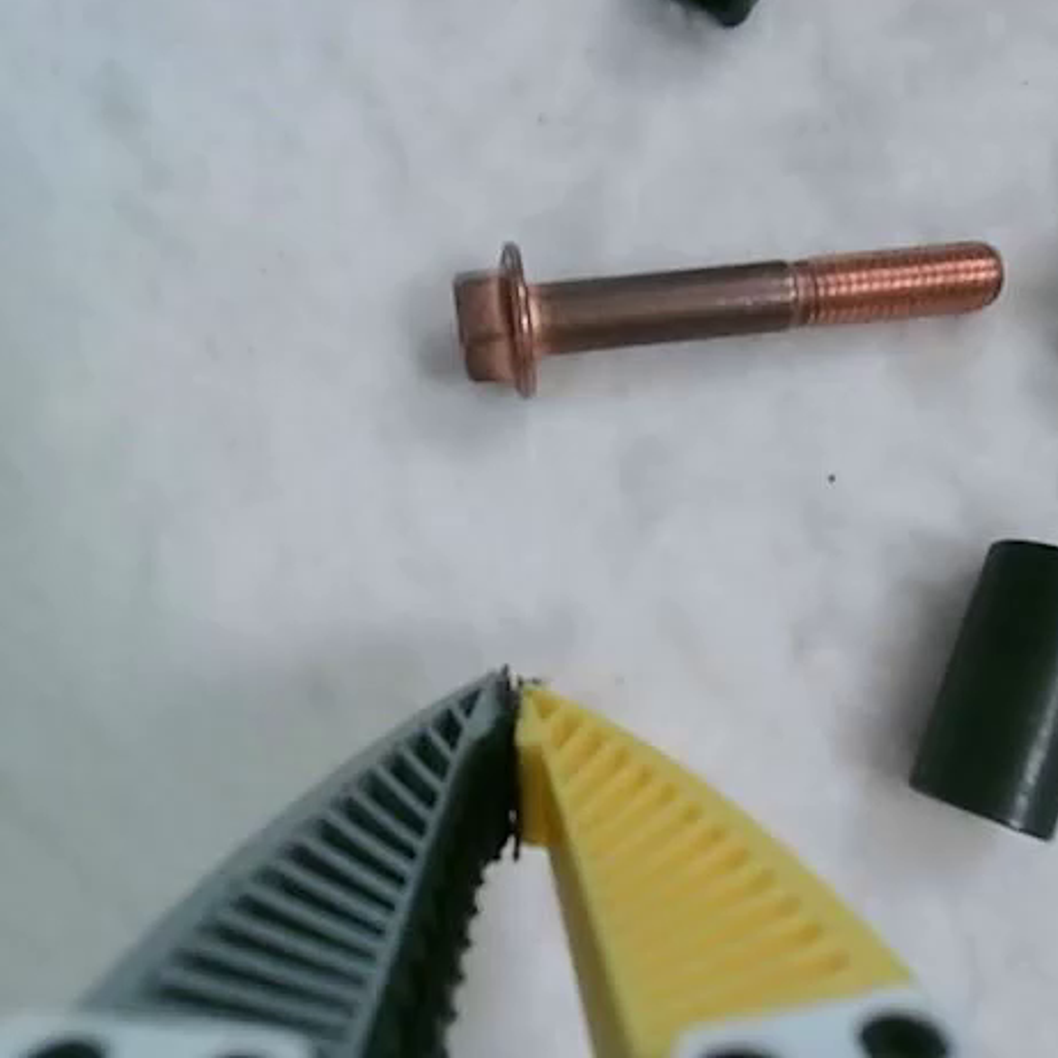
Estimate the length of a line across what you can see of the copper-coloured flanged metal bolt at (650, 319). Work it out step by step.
True span ≈ 6.1 cm
Edge pixels: (458, 321), (910, 317)
Span in pixels = √((910 - 458)² + (321 - 317)²) = 452 px
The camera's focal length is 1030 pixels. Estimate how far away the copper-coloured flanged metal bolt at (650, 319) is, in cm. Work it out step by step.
Depth = focal length · true span / span in pixels = 1030 · 6.1 / 452 = 13.9 cm
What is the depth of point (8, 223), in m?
0.156
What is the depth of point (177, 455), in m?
0.148
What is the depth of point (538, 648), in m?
0.141
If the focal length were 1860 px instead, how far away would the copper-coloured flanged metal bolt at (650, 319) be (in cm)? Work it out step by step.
Depth = focal length · true span / span in pixels = 1860 · 6.1 / 452 = 25.1 cm
